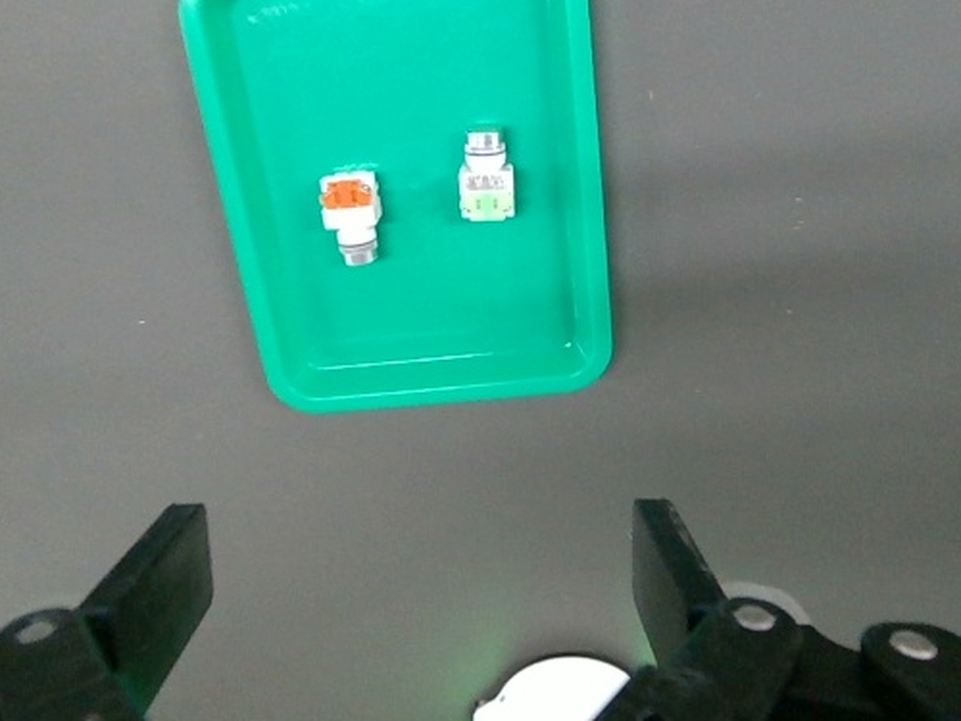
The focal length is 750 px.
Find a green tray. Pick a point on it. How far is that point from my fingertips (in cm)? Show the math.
Where the fingertips would meet: at (424, 553), depth ≈ 16.4 cm
Green tray: at (356, 52), depth ≈ 51.1 cm
Forward = object depth − fingertip depth = 51.1 − 16.4 = 34.7 cm
Right of the fingertips ≈ -6.8 cm
Down from the fingertips ≈ -21.2 cm
Distance = √(forward² + right² + down²) = √(34.7² + (-6.8)² + (-21.2)²) = 41.2 cm
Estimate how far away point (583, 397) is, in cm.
59.2
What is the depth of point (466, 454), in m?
0.616
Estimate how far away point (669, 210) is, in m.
0.536
